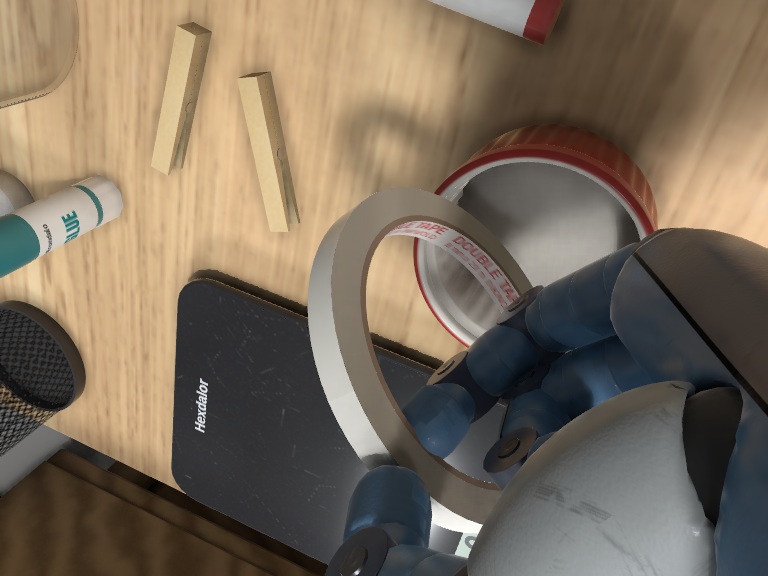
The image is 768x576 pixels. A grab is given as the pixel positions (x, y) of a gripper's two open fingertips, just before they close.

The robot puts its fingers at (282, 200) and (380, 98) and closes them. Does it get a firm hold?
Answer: No

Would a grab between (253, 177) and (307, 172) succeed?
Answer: Yes

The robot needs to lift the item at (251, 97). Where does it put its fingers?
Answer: [[244, 153], [306, 151]]

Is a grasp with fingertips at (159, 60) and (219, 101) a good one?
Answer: Yes

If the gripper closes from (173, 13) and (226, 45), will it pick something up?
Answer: Yes

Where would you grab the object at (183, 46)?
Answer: [[155, 84], [215, 117]]

